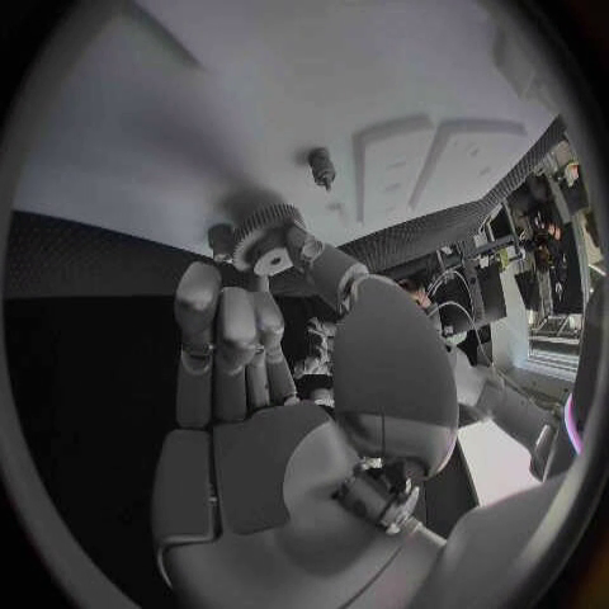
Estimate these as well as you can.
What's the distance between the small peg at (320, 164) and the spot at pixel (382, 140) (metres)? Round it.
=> 0.04 metres.
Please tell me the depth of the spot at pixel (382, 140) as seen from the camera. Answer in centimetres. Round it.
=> 8 centimetres.
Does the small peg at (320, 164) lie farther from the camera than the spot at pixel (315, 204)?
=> No.
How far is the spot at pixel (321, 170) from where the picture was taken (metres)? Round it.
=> 0.09 metres.
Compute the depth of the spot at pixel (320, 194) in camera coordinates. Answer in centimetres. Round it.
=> 13 centimetres.
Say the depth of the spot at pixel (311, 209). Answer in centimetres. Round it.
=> 15 centimetres.
